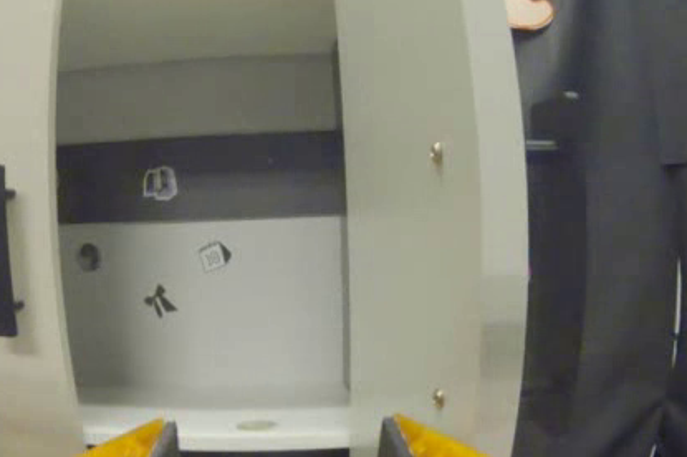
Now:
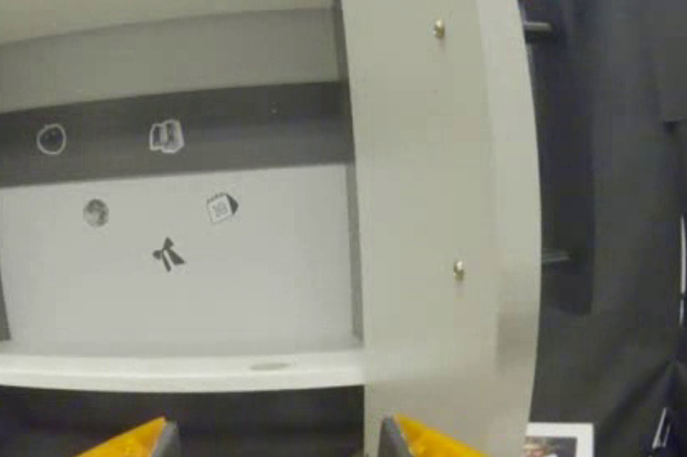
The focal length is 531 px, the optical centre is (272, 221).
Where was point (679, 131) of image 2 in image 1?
[679, 174]
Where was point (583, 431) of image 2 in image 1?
out of view
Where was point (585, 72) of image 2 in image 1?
[585, 112]
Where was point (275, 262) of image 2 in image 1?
[266, 312]
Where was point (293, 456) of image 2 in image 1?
out of view
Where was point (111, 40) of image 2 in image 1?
[105, 81]
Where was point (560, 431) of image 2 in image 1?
out of view
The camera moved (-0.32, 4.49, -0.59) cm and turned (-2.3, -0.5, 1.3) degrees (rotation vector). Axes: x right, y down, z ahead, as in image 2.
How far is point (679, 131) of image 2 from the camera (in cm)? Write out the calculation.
Match in image 1: (679, 174)
Lens distortion: too large to triangulate
Depth ≈ 82.2 cm
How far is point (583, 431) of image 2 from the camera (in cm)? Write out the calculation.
Match in image 1: out of view, so can't triangulate
Depth ≈ 59.5 cm
